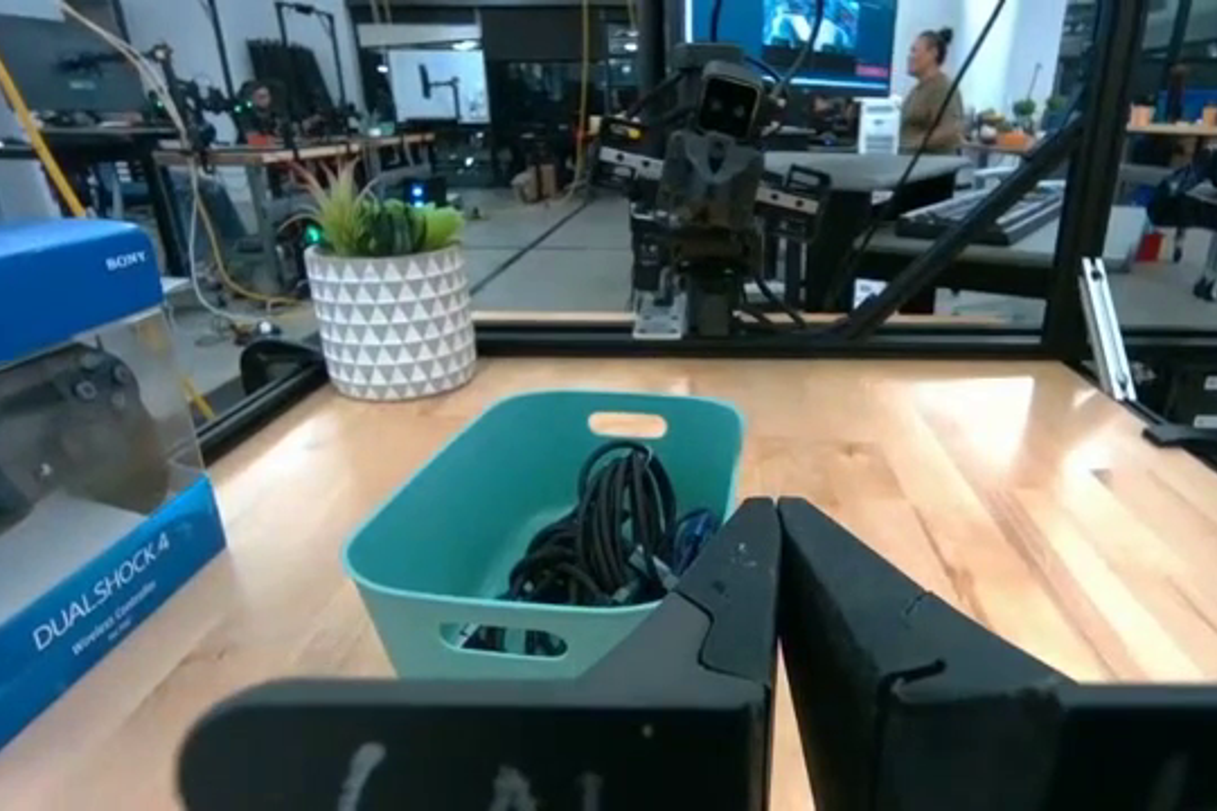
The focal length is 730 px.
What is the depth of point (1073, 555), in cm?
43.0
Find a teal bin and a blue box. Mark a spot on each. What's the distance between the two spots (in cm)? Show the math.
Teal bin: pixel (436, 550), depth ≈ 35.2 cm
Blue box: pixel (100, 528), depth ≈ 34.7 cm
Difference in the image plane ≈ 16.1 cm
Depth difference = 35.2 - 34.7 = 0.5 cm
Total distance = √(difference in the image plane² + depth difference²) = √(16.1² + 0.5²) = 16.1 cm
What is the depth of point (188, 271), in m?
4.365
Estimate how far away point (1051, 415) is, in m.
0.633
